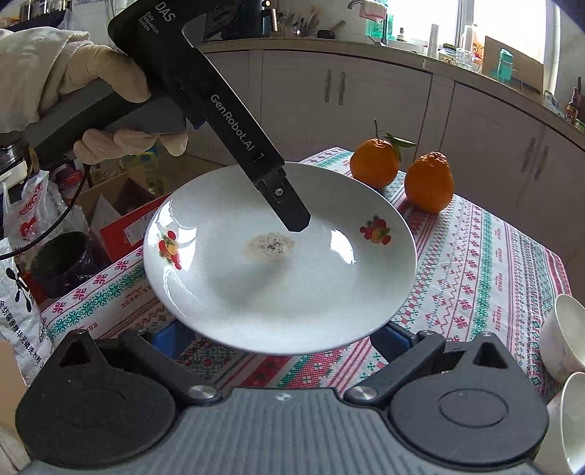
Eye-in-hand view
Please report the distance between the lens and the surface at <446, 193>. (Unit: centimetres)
33.9 centimetres

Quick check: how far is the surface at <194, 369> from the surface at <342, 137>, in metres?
1.086 metres

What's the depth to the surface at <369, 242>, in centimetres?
18.1 centimetres

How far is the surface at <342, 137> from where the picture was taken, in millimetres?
1057 millimetres

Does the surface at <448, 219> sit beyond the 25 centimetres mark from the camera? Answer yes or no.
yes

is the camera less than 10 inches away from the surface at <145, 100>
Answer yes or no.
yes

